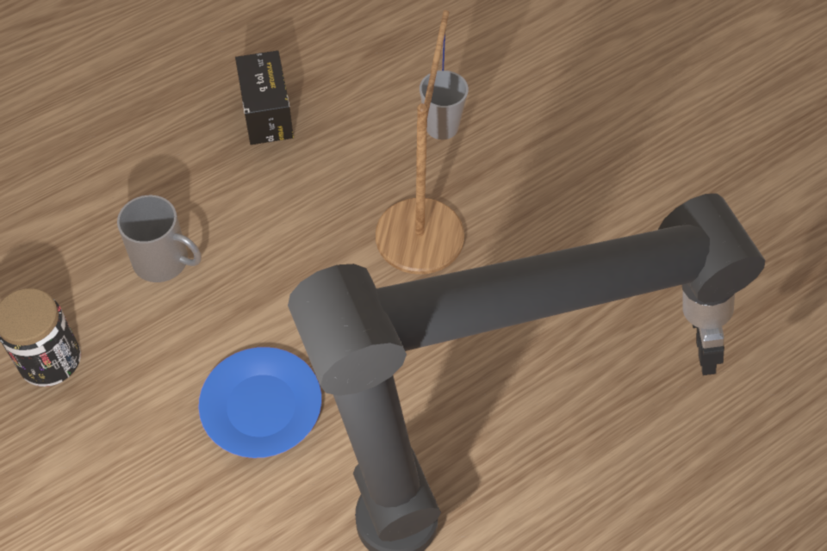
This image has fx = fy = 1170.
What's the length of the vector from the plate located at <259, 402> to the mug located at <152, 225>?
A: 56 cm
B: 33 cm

B

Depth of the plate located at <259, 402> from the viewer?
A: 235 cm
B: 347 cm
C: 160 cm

C

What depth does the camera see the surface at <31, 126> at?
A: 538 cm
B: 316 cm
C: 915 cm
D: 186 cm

D

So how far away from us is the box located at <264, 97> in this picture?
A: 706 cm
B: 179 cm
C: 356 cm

B

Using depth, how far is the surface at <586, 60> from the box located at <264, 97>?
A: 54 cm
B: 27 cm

A

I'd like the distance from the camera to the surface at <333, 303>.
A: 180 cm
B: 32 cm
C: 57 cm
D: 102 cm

D

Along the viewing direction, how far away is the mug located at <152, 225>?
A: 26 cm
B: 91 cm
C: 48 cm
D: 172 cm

D

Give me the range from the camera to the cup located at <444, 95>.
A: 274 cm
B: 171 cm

B

